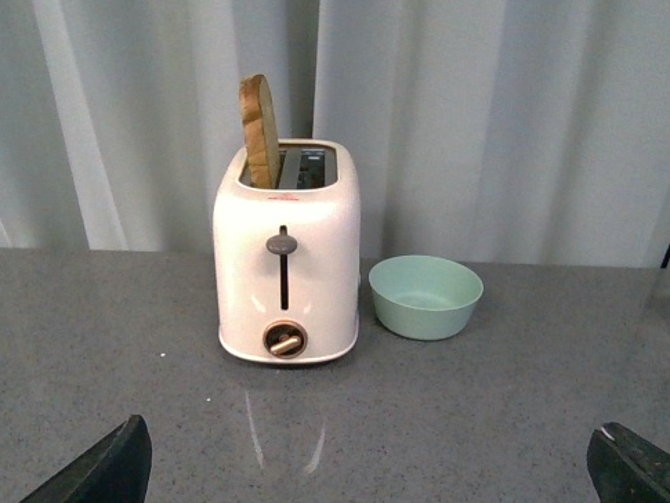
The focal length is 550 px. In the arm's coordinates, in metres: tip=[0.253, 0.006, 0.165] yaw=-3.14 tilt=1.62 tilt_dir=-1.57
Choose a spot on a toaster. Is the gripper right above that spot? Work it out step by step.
Toaster: at (286, 254)
Spot straight below the gripper: below the image
Error right in the image ≈ -0.028 m
Error up in the image ≈ 0.320 m
Image right, in the arm's axes = (cos(yaw), sin(yaw)) = (cos(-3.14), sin(-3.14)) = (-1.000, -0.002)
Image up, in the arm's axes = (-sin(yaw), cos(yaw)) = (0.002, -1.000)
Move = error right * image right + error up * image up = -0.028 * (-1.000, -0.002) + 0.320 * (0.002, -1.000) = (0.029, -0.320) m
Goal = tip + move = (0.253, 0.006) + (0.029, -0.320) = (0.282, -0.314) m
Length of the move = sqrt(0.029^2 + (-0.320)^2) = 0.321 m
Lined up (within 0.02 m)? 0.321 >= 0.02, so no
